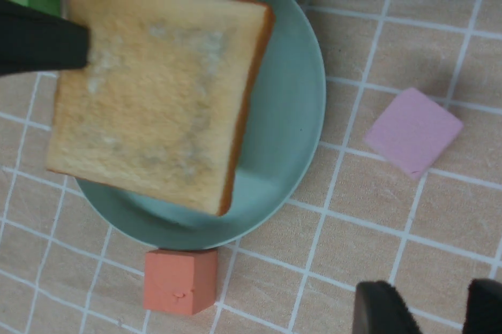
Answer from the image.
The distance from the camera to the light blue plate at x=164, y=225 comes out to 330 millimetres.
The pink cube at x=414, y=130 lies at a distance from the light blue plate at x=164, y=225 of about 169 millimetres.
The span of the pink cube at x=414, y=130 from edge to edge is 35 millimetres.
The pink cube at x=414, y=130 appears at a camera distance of 248 millimetres.
